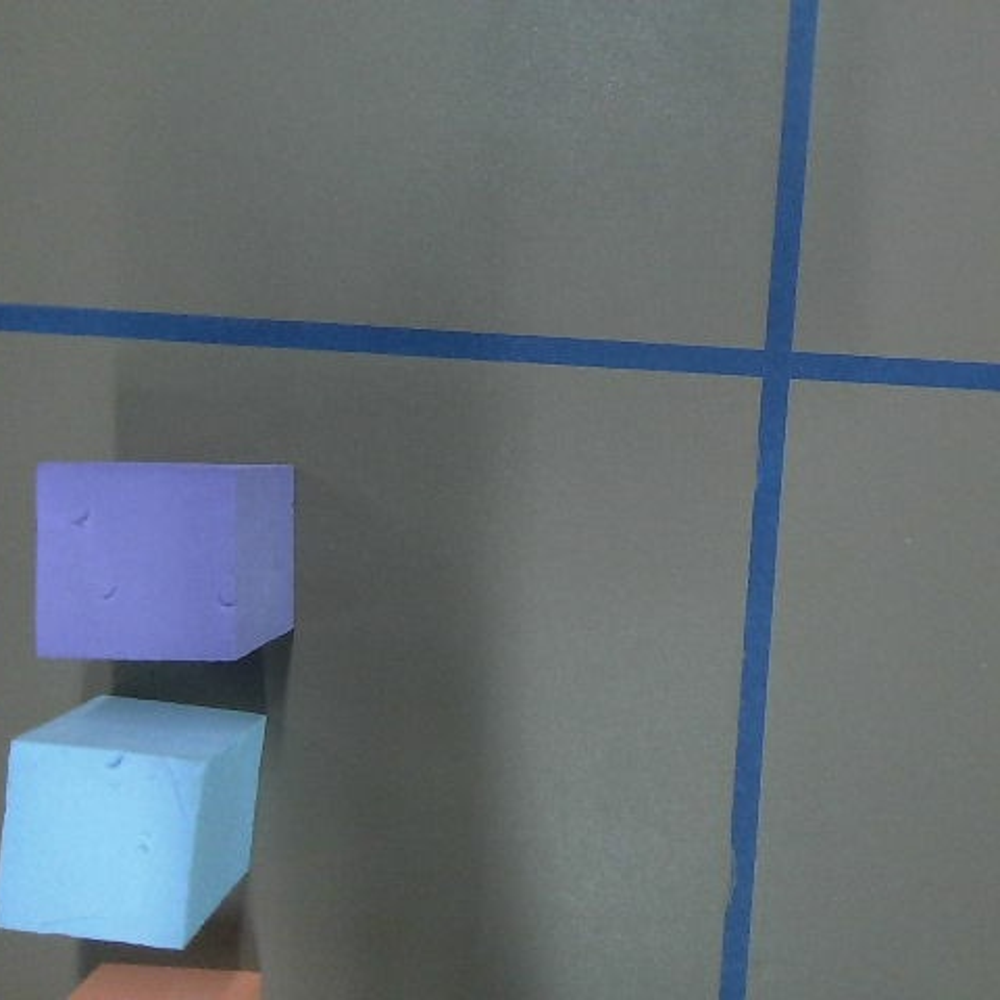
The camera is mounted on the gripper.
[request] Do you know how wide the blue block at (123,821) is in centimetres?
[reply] roughly 8.2 cm
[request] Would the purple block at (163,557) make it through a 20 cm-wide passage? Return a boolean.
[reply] true
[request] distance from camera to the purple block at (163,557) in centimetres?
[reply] roughly 29.4 cm
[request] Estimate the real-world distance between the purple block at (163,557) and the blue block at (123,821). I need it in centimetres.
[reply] roughly 8.2 cm
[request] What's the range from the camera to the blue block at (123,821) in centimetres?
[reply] roughly 29.4 cm
